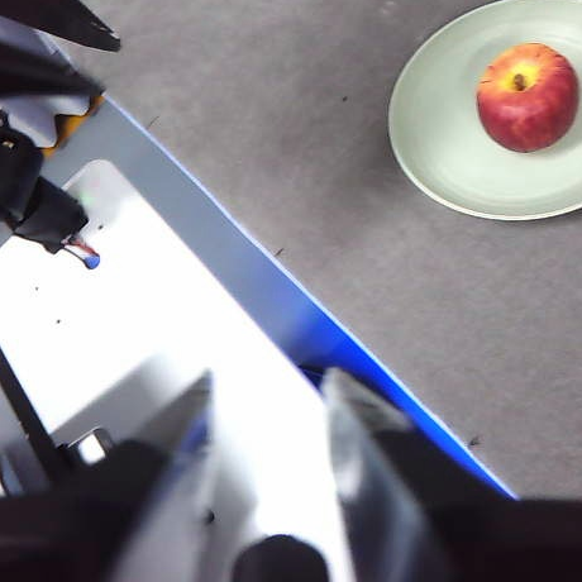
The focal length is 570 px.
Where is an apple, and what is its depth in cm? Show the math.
Position in the image: (528, 95)
Endpoints: (528, 43), (528, 151)
Apparent size = 151 - 43 = 108 px
True size ≈ 7.5 cm
Depth = focal length * true size / apparent size = 570 * 7.5 / 108 = 39.6 cm
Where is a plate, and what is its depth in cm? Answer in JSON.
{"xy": [443, 146], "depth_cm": 48.0}
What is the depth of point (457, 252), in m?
0.448
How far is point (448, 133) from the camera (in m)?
0.481
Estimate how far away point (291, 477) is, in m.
0.436
